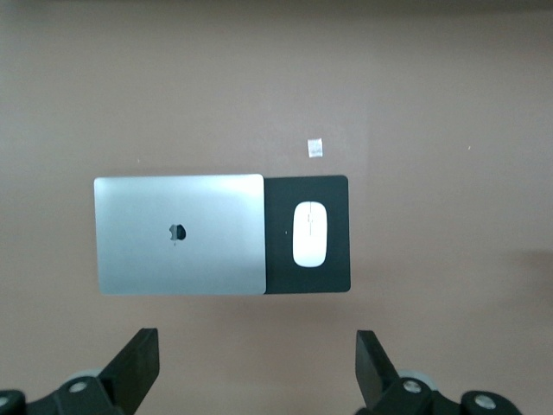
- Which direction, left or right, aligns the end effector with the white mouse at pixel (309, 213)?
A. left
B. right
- B
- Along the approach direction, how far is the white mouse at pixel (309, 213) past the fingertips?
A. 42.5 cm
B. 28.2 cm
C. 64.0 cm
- A
